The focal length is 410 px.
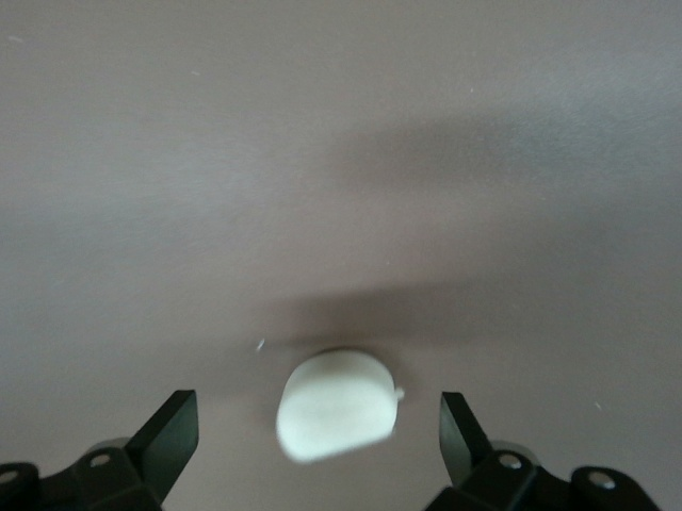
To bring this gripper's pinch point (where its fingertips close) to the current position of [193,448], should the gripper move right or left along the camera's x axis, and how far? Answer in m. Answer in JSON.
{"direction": "left", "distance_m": 0.044}

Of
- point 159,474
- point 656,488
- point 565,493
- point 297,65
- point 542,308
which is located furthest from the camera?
point 656,488

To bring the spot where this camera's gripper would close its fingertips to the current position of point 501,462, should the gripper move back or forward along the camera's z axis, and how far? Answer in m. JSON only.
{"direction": "back", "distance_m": 0.061}

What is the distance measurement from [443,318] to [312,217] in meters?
0.09

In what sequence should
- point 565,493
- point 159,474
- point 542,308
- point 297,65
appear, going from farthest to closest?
point 542,308 > point 297,65 > point 159,474 > point 565,493

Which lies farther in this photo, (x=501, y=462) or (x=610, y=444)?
(x=610, y=444)

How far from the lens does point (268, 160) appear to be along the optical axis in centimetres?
21.0

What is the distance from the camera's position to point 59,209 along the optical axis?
0.22 metres

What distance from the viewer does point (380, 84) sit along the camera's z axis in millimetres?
201

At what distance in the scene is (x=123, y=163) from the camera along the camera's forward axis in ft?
0.69

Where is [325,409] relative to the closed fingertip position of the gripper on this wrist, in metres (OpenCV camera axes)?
(0.001, 0.010, 0.035)

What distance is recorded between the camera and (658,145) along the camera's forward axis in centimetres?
20.4

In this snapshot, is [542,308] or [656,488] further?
[656,488]

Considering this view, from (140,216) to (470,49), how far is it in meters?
0.19

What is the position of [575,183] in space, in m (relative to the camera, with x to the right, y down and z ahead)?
(0.118, -0.039, 0.208)

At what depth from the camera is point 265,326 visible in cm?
22.8

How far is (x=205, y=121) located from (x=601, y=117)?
197mm

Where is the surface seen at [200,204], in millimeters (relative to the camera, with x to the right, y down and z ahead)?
(-75, -29, 215)

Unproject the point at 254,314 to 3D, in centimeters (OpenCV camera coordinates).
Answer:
(-5.0, 3.0, 22.7)

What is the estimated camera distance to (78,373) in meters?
0.24

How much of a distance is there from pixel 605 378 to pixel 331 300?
0.16m

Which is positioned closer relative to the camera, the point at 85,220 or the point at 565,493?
the point at 565,493

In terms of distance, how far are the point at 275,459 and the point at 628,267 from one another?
0.738ft

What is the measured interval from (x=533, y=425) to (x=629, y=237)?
0.382 feet

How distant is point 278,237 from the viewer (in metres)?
0.22

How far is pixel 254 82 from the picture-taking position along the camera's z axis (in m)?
0.20

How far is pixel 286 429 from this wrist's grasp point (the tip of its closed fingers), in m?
0.05
